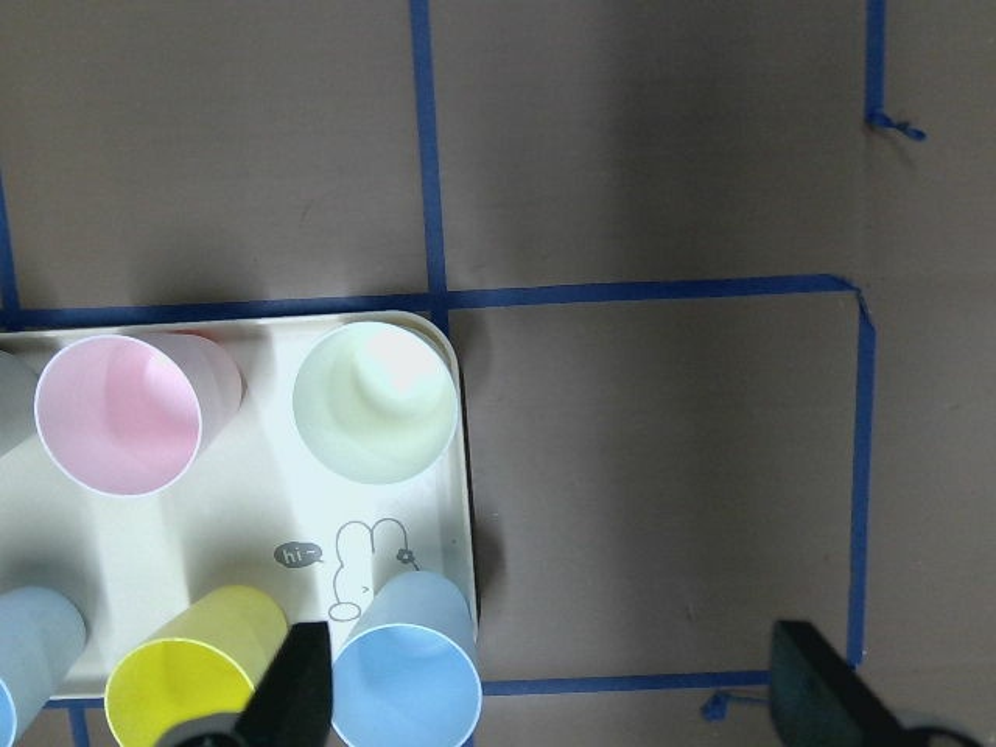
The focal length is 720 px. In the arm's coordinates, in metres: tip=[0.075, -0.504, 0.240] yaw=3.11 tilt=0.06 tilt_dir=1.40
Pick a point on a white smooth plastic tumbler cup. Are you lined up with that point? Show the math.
White smooth plastic tumbler cup: pixel (19, 380)
Going straight down, the gripper lands at: (527, 408)
Offset right in the image ≈ -0.270 m
Offset up in the image ≈ 0.021 m
Image right, in the arm's axes = (cos(yaw), sin(yaw)) = (cos(3.11), sin(3.11)) = (-1.000, 0.032)
Image up, in the arm's axes = (-sin(yaw), cos(yaw)) = (-0.032, -1.000)
Move = offset right × image right + offset up × image up = -0.270 × (-1.000, 0.032) + 0.021 × (-0.032, -1.000) = (0.269, -0.030) m
Goal = tip + move = (0.075, -0.504) + (0.269, -0.030) = (0.344, -0.534) m
Distance to move = √(0.269² + (-0.030)²) = 0.271 m
Lined up (within 0.02 m)? 0.271 ≥ 0.02, so no
